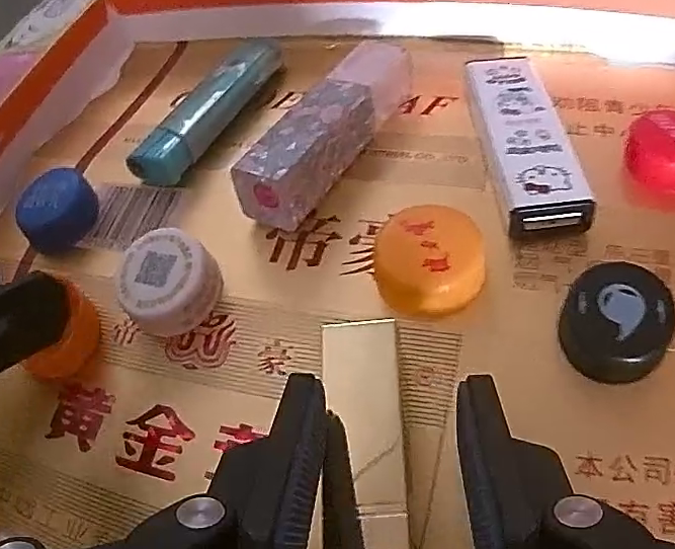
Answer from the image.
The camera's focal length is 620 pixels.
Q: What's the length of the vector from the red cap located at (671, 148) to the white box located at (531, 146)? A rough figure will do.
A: 45 millimeters
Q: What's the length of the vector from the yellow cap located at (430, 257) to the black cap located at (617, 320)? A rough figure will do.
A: 49 millimeters
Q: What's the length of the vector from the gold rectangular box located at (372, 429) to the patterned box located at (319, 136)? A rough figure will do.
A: 90 millimeters
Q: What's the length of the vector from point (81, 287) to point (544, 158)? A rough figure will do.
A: 148 millimeters
